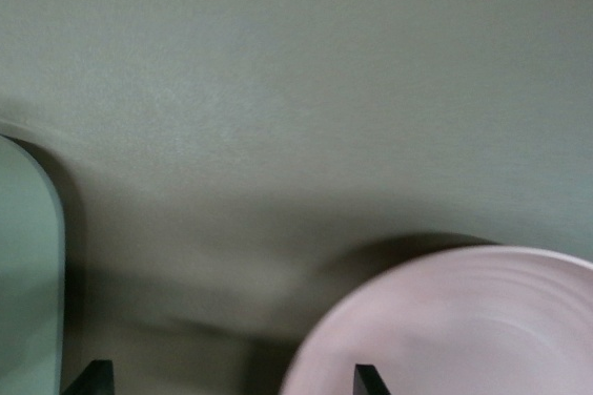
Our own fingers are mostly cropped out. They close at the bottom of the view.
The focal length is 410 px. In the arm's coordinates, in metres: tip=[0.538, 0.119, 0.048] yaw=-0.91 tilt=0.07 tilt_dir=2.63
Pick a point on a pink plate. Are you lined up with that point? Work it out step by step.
Pink plate: at (474, 333)
Where the gripper would land: (246, 338)
Offset right in the picture ≈ 0.116 m
Offset up in the picture ≈ 0.004 m
Picture right, in the arm's axes = (cos(yaw), sin(yaw)) = (cos(-0.91), sin(-0.91)) = (0.614, -0.790)
Picture up, in the arm's axes = (-sin(yaw), cos(yaw)) = (0.790, 0.614)
Move = offset right × picture right + offset up × picture up = 0.116 × (0.614, -0.790) + 0.004 × (0.790, 0.614) = (0.074, -0.089) m
Goal = tip + move = (0.538, 0.119) + (0.074, -0.089) = (0.612, 0.030) m
Distance to move = √(0.074² + (-0.089)²) = 0.116 m
Lined up (within 0.02 m)? 0.116 ≥ 0.02, so no
